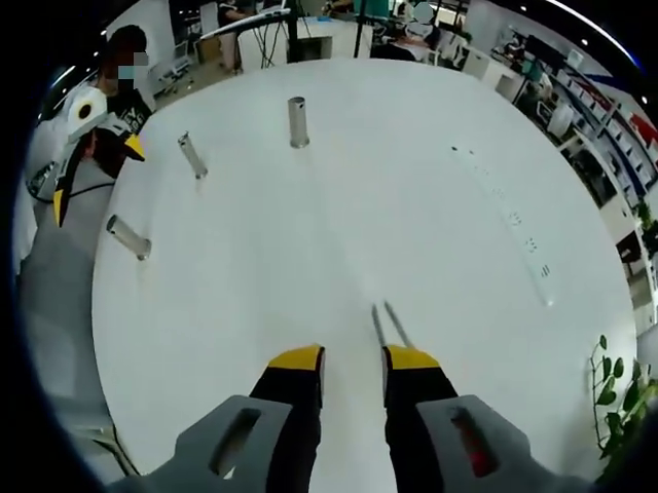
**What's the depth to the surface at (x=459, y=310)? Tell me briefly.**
Looks like 6.7 inches.

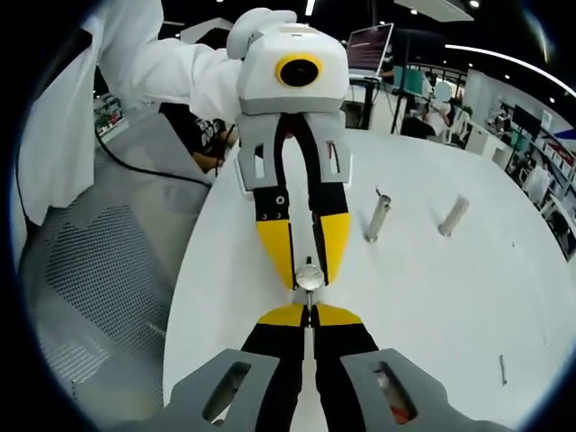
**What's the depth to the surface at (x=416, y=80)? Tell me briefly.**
Looks like 45.0 inches.

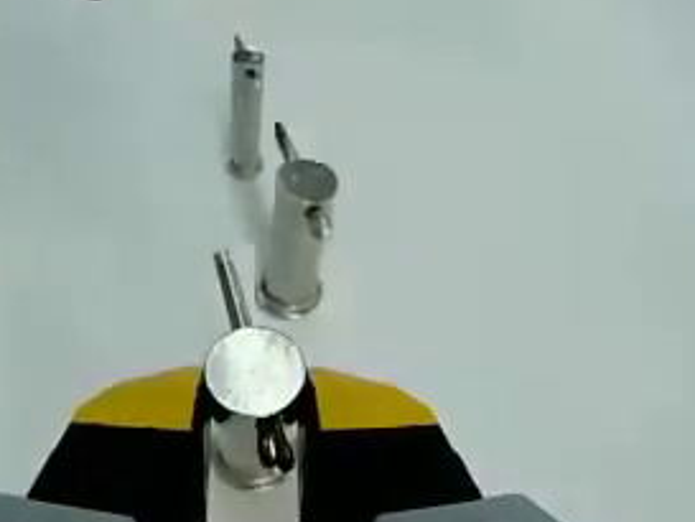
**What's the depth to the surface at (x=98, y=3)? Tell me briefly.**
Looks like 12.9 inches.

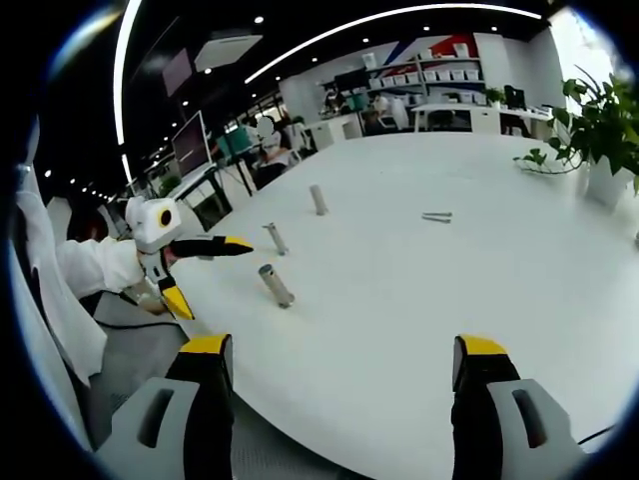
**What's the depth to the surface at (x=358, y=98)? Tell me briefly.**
Looks like 135.4 inches.

